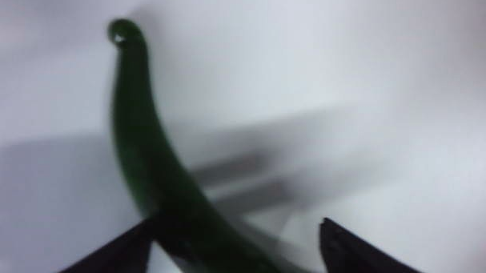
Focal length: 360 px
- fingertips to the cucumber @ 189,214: 2 cm
